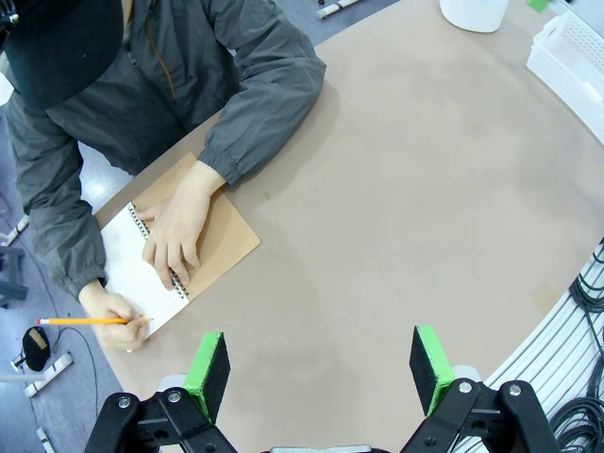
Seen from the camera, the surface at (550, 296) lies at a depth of 40.2 cm.
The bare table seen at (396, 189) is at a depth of 47.8 cm.
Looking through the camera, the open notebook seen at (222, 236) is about 49.7 cm away.
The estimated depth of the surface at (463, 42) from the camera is 53.2 cm.
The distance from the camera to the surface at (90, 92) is 42.8 cm.
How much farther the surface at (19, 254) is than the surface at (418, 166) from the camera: 105.7 cm.
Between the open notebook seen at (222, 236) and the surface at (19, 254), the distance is 188.0 cm.
